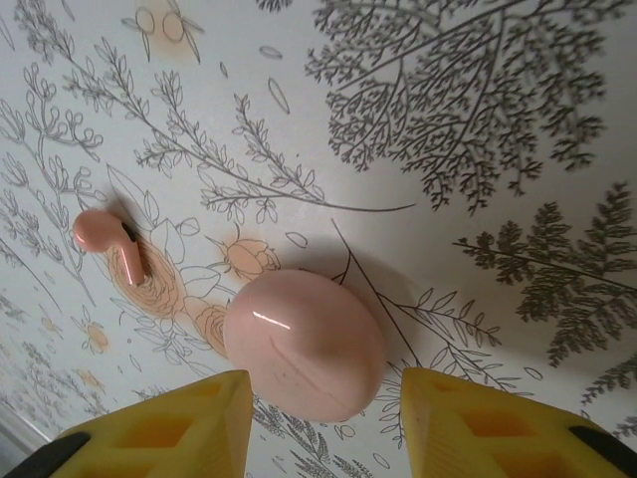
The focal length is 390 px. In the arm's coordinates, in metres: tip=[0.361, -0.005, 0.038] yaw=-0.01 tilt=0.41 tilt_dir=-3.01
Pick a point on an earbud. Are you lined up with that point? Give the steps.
Earbud: at (101, 231)
Where the gripper would land: (339, 361)
Offset right in the picture ≈ -0.090 m
Offset up in the picture ≈ 0.016 m
Picture right, in the arm's axes = (cos(yaw), sin(yaw)) = (cos(-0.01), sin(-0.01)) = (1.000, -0.010)
Picture up, in the arm's axes = (-sin(yaw), cos(yaw)) = (0.010, 1.000)
Move = offset right × picture right + offset up × picture up = -0.090 × (1.000, -0.010) + 0.016 × (0.010, 1.000) = (-0.090, 0.017) m
Target = tip + move = (0.361, -0.005) + (-0.090, 0.017) = (0.271, 0.012) m
Length of the move = √((-0.090)² + 0.017²) = 0.092 m
Lined up (within 0.02 m)? 0.092 ≥ 0.02, so no
